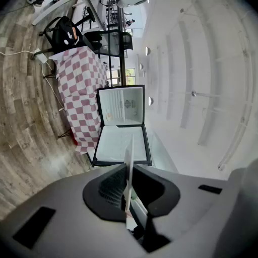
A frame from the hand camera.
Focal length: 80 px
At what distance from the camera does the spot at (x=63, y=153) appear?
Answer:
93.4 cm
What distance separates the spot at (x=103, y=80) from the camera?
Answer:
85.9 cm
Can you see whether the spot at (x=105, y=85) or the spot at (x=90, y=120) is farther from the camera?
Answer:
The spot at (x=105, y=85)
Let me know the depth of the spot at (x=86, y=144).
Answer:
79.9 cm
